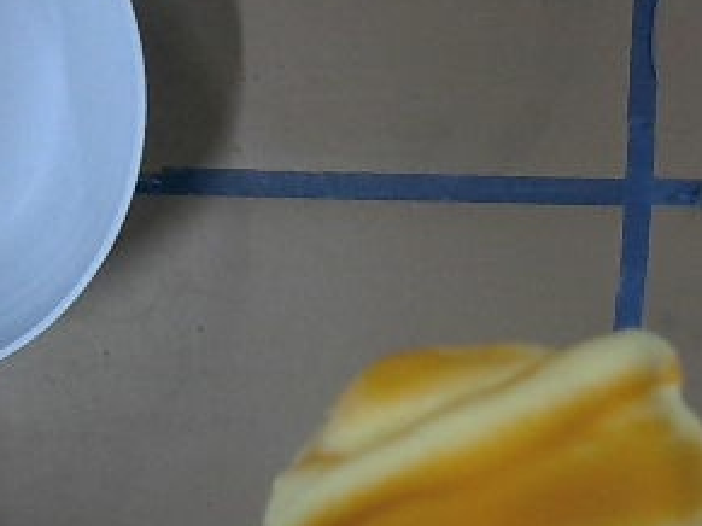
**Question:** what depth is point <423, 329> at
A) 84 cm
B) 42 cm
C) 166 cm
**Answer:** B)

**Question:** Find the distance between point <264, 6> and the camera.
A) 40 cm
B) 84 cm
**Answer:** A)

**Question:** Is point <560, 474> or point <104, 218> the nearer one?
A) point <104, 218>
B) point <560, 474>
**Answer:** B)

